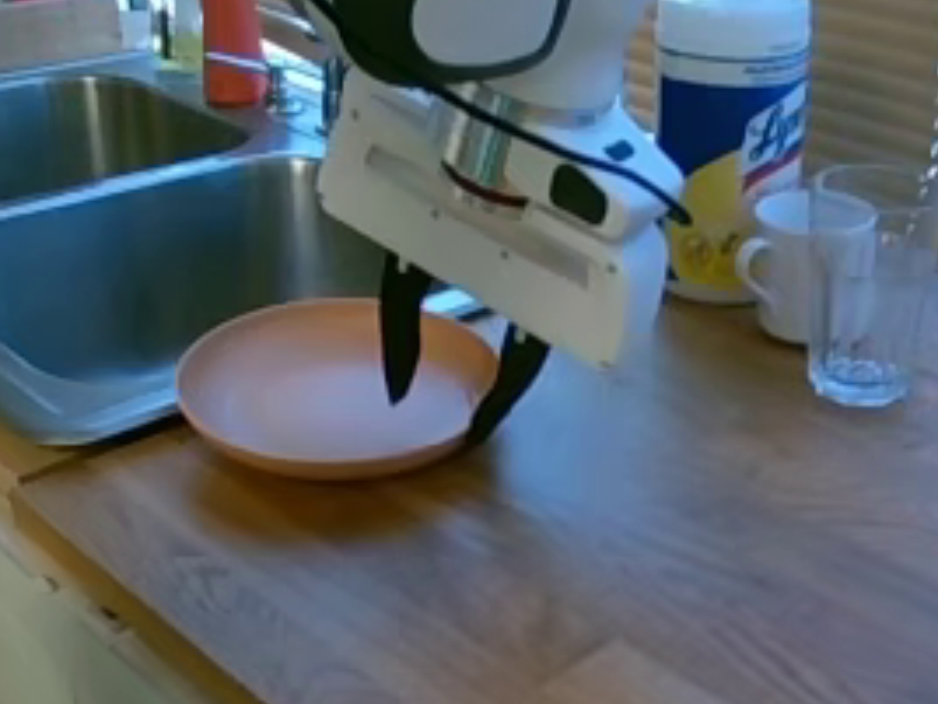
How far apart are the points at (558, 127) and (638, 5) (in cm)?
6.5
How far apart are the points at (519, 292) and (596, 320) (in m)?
0.046
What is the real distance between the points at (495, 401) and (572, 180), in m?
0.153
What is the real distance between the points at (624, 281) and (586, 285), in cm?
3.0
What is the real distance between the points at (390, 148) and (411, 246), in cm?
5.1
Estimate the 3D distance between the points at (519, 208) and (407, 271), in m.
0.095
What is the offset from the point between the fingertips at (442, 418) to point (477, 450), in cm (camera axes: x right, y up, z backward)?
2.2, -1.9, 1.9
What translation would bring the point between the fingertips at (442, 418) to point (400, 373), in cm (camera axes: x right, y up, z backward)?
-2.3, 2.5, 1.0
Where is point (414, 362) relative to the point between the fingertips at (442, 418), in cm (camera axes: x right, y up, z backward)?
-1.6, 3.2, 0.1
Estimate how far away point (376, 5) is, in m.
0.538
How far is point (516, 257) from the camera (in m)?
0.698
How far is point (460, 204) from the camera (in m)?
0.705
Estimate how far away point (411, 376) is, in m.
0.800
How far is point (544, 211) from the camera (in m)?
0.666
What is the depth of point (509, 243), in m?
0.698
